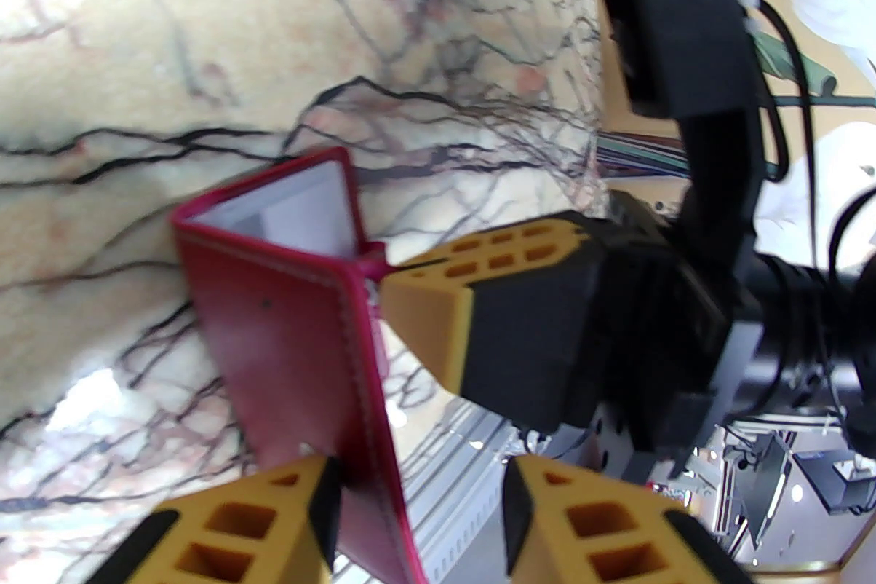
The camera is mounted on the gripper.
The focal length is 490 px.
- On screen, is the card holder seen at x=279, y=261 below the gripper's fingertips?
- no
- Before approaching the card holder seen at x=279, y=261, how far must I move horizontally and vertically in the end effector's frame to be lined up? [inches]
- 0.8 inches to the left, 1.5 inches up
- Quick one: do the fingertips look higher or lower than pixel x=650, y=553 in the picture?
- higher
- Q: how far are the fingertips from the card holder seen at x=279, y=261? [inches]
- 1.8 inches
